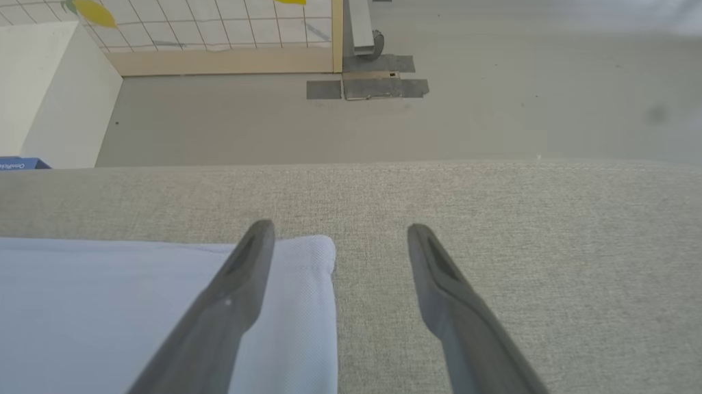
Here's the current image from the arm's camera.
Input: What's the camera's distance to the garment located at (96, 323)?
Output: About 6 inches from the camera.
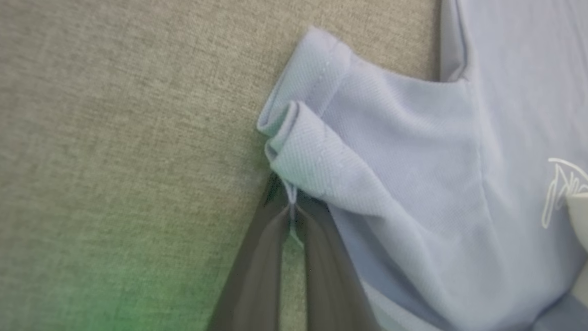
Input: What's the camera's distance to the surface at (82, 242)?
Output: About 3 inches from the camera.
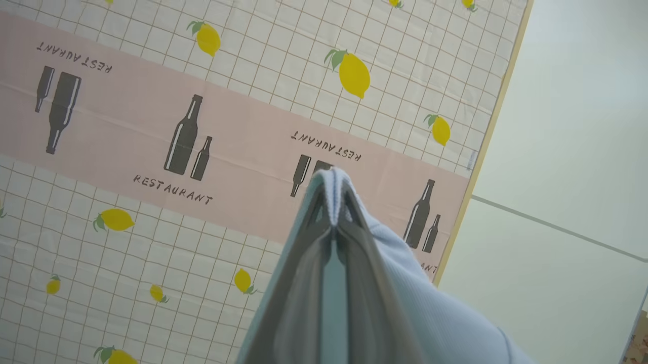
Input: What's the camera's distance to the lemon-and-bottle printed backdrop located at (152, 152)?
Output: About 22 inches from the camera.
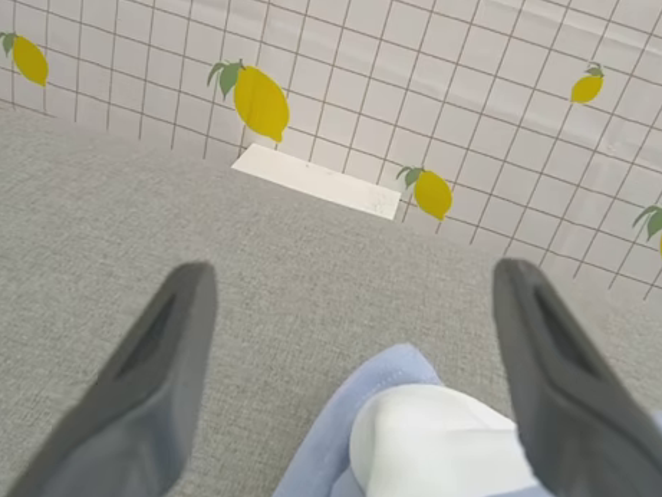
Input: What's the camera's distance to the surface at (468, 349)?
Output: About 13 inches from the camera.
